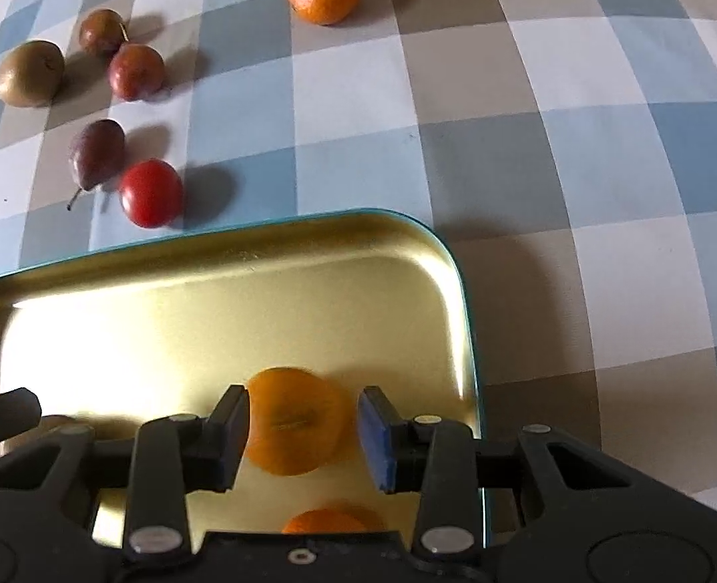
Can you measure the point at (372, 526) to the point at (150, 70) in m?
approx. 0.274 m

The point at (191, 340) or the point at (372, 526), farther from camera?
the point at (191, 340)

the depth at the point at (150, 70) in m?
approx. 0.259 m

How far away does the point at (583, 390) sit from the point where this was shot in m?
approx. 0.196 m

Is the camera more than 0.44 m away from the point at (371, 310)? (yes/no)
no

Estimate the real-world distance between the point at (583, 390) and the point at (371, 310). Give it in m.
approx. 0.100 m

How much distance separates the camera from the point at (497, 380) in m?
approx. 0.204 m

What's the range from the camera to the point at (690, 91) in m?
approx. 0.218 m

